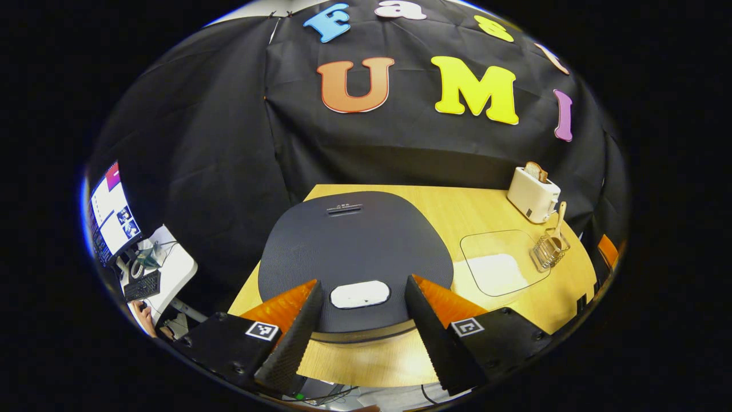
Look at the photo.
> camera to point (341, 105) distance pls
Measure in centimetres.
About 58.4 centimetres.
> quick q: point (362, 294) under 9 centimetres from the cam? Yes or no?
No.
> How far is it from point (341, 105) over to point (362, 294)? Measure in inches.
About 27.4 inches.
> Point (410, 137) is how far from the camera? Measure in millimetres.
About 598 millimetres.
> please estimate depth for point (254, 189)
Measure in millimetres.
About 739 millimetres.
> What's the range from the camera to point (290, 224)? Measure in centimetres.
About 23.0 centimetres.
